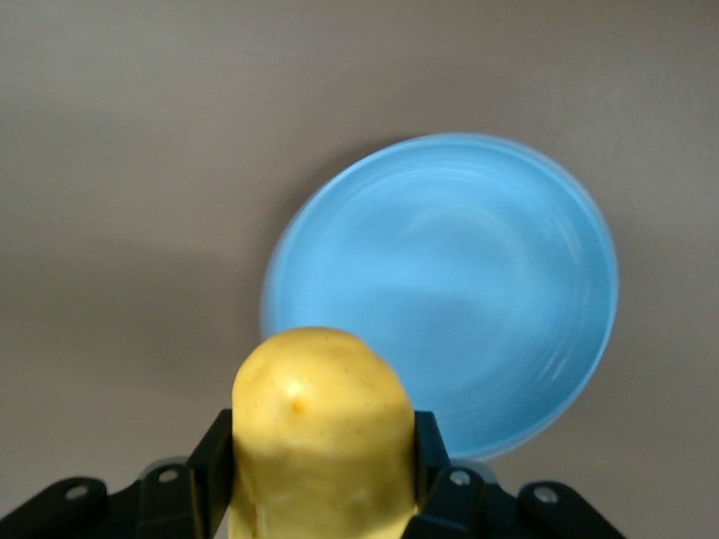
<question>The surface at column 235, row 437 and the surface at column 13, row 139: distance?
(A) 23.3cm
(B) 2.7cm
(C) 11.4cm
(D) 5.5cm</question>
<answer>A</answer>
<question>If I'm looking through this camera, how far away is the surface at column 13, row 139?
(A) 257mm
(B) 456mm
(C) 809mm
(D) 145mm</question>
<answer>A</answer>
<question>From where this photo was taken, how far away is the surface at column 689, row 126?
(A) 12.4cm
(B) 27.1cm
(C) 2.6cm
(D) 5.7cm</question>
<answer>B</answer>
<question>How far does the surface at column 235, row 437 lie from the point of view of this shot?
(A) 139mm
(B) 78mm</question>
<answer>A</answer>
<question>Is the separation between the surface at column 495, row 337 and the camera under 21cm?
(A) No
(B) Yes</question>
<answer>A</answer>
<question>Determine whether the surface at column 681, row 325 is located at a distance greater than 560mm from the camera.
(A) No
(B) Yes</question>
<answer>A</answer>
